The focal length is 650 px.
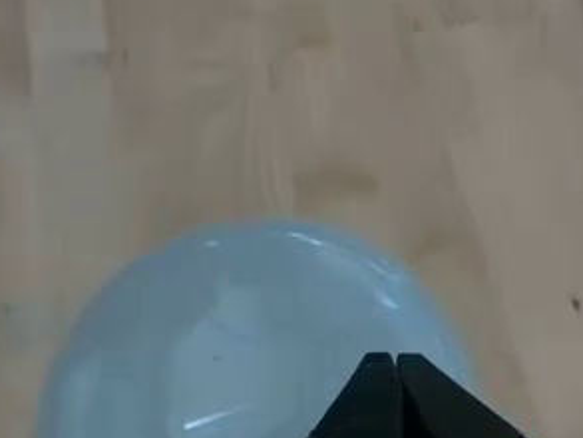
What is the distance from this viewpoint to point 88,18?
0.389m

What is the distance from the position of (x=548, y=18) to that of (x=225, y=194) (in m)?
0.217

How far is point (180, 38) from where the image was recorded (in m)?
0.381

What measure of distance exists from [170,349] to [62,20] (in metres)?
0.314

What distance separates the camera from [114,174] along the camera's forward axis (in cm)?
34.4

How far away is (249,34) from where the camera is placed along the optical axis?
0.382 meters

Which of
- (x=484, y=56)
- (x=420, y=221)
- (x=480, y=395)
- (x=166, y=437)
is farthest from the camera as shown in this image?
(x=484, y=56)

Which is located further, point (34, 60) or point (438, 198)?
point (34, 60)

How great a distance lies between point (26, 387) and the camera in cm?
29.7

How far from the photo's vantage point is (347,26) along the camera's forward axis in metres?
0.383

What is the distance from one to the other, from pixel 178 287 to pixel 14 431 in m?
0.200

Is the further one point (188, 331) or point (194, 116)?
point (194, 116)

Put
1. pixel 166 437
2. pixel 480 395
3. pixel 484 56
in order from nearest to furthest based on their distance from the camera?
pixel 166 437 < pixel 480 395 < pixel 484 56

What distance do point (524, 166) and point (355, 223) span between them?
0.318 ft

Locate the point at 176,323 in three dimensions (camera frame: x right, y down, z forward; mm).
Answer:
(-23, 21, 130)

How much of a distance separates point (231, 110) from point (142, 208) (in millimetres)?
72

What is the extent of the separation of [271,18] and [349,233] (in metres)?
0.142

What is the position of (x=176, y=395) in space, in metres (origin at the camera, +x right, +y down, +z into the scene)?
(-0.021, 0.033, 0.121)

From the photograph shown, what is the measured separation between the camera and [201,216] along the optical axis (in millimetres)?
332

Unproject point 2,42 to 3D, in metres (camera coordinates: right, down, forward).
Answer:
(-0.161, -0.098, 0.383)

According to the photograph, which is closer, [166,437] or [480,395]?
[166,437]

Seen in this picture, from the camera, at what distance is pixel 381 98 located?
1.184 ft

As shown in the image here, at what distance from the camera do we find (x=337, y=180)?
0.340 meters
